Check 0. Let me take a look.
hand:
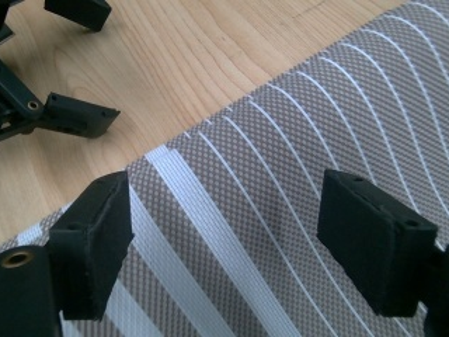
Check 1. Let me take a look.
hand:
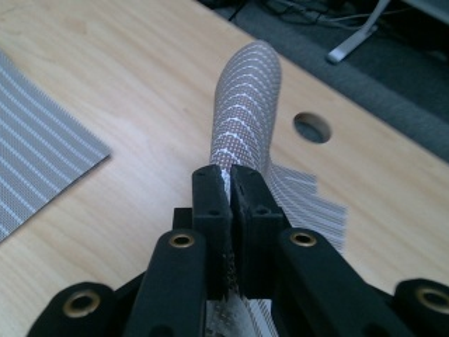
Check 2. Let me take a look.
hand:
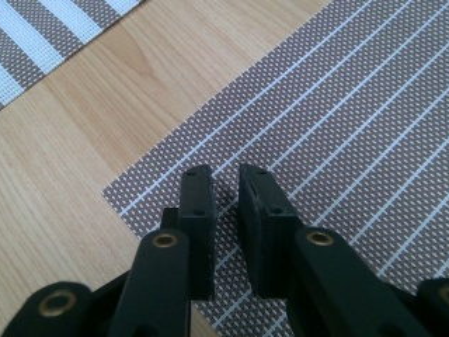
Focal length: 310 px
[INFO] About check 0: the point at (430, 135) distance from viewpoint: 172 millimetres.
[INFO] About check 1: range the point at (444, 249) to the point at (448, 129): 1403 millimetres.
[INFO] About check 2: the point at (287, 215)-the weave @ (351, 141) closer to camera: The point at (287, 215).
